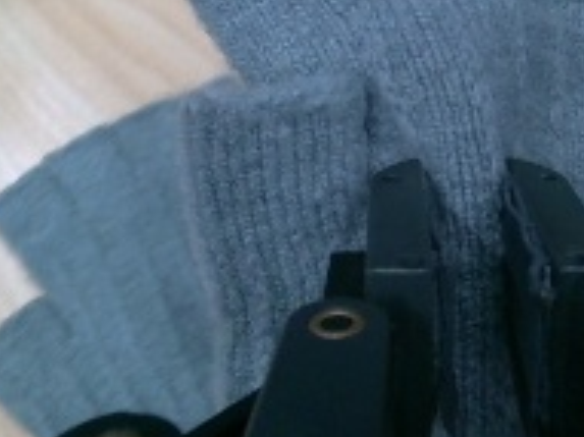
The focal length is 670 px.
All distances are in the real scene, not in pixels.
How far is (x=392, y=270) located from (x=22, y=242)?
0.180 metres

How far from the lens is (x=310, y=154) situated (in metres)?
0.128

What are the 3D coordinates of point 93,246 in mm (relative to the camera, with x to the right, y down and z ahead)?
(-61, 8, 225)

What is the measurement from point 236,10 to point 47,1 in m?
0.121

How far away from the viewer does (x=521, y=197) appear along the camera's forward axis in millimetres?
91

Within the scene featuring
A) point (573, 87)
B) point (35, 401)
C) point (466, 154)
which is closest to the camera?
point (466, 154)

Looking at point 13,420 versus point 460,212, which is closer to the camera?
point 460,212

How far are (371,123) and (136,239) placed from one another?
0.112 metres

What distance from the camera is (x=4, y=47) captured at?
9.98 inches

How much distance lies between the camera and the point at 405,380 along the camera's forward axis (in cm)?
7.8

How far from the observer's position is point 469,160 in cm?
11.7

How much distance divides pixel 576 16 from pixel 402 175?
0.294 feet

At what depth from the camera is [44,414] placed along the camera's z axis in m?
0.215

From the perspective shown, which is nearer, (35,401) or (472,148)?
(472,148)

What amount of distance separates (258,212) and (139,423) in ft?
0.217

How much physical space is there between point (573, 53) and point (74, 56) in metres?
0.174

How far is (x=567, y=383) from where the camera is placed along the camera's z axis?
75 mm

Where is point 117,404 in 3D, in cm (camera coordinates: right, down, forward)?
(-5.0, 5.5, 21.2)

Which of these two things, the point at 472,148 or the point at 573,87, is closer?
the point at 472,148

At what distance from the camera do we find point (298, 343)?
69mm

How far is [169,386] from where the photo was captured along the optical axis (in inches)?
8.23

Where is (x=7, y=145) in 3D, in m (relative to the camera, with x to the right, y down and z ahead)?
(-0.096, -0.026, 0.246)

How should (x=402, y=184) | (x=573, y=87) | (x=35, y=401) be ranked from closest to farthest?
(x=402, y=184), (x=573, y=87), (x=35, y=401)
